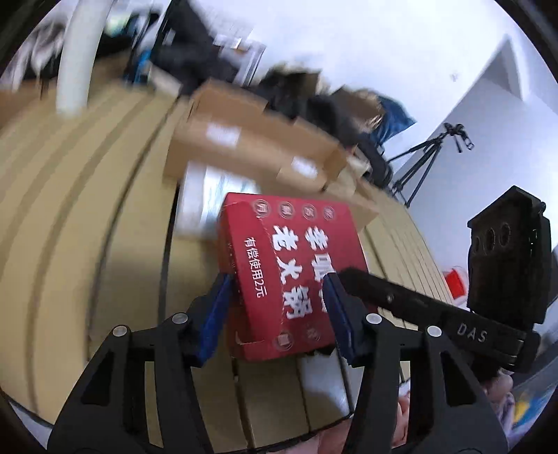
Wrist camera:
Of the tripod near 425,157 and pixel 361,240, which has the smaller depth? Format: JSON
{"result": "pixel 361,240"}
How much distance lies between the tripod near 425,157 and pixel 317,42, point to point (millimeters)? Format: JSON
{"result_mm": 887}
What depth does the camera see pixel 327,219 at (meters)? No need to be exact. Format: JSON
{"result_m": 0.17}
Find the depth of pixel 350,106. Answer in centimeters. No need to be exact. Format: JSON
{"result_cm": 62}
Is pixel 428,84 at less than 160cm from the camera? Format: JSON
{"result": true}
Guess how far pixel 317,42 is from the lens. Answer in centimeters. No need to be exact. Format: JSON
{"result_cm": 68}
